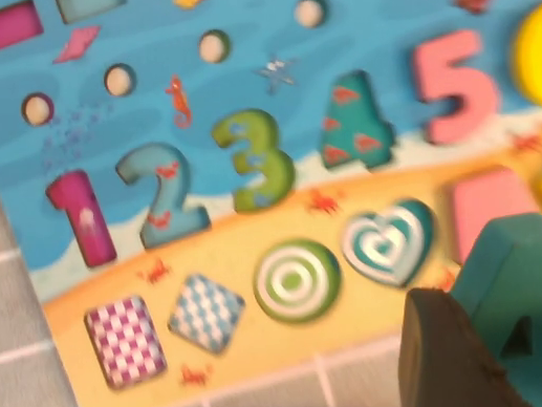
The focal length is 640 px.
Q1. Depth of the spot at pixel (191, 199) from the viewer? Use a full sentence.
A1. The spot at pixel (191, 199) lies at roughly 24.8 cm from the camera.

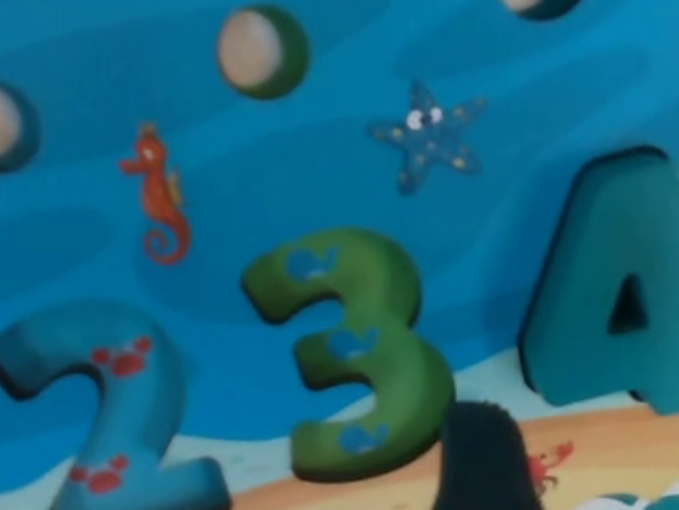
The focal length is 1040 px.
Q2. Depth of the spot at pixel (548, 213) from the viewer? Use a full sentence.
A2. The spot at pixel (548, 213) lies at roughly 14.9 cm from the camera.

